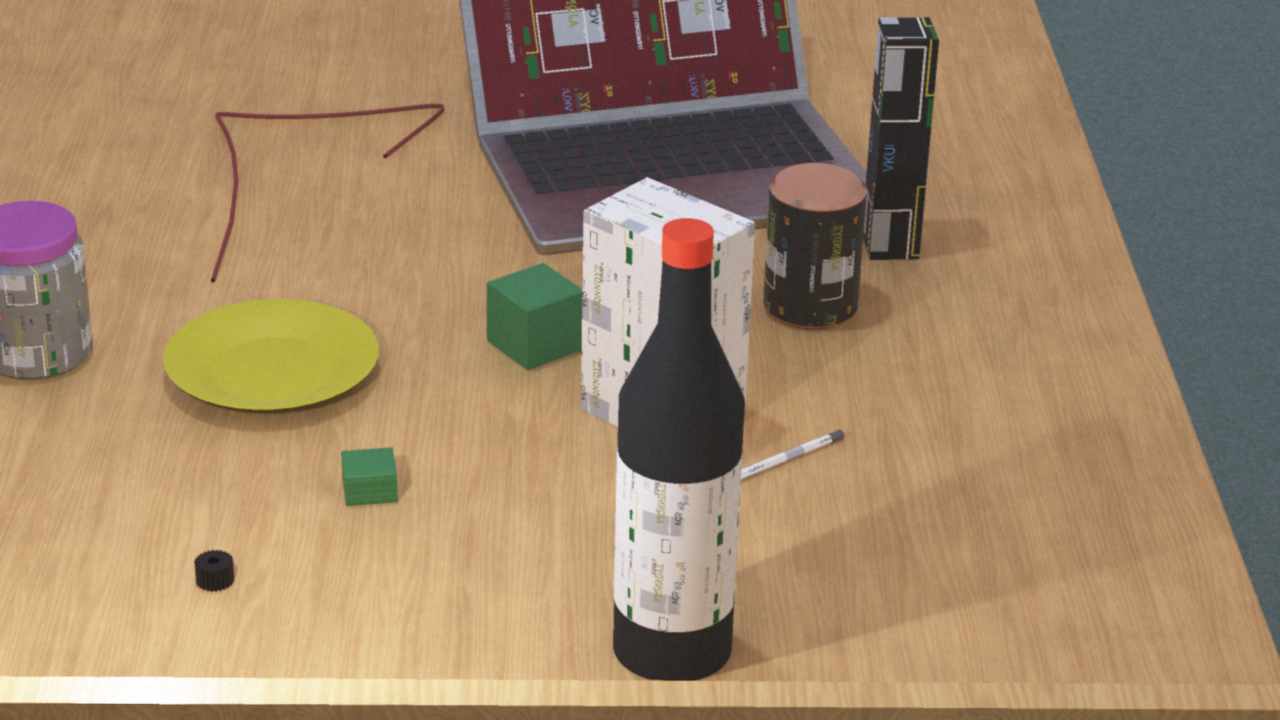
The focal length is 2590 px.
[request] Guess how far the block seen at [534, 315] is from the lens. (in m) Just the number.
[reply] 1.91
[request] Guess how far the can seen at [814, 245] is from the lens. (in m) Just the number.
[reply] 1.95
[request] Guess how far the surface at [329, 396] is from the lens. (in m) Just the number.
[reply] 1.86
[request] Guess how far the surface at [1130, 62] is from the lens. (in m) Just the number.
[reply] 4.23
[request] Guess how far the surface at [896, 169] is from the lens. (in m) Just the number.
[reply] 2.05
